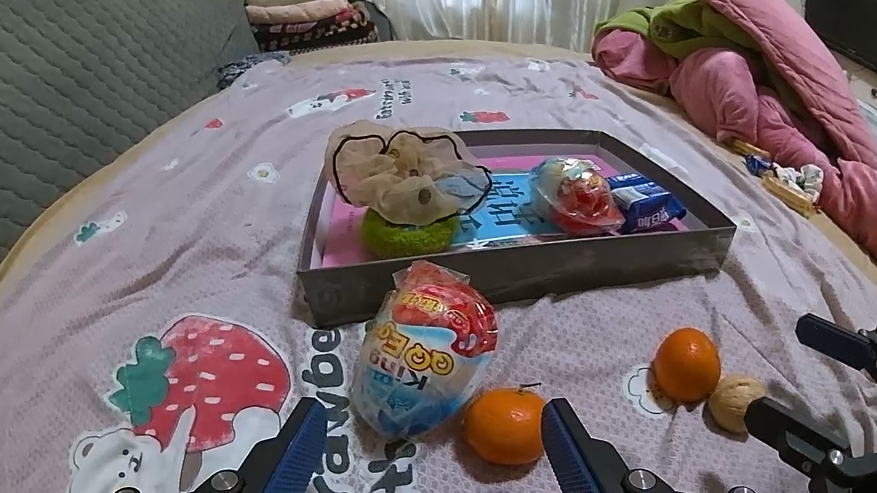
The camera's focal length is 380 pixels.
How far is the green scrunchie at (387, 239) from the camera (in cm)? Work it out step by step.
Physical size ~ 5.8 cm
Opposite edges: (361, 232), (452, 239)
Apparent size = sqrt((452 - 361)**2 + (239 - 232)**2) = 91 px
Depth = focal length * physical size / apparent size = 380 * 5.8 / 91 = 24.2 cm
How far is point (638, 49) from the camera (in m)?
0.757
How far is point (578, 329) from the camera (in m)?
0.197
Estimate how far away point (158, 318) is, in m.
0.200
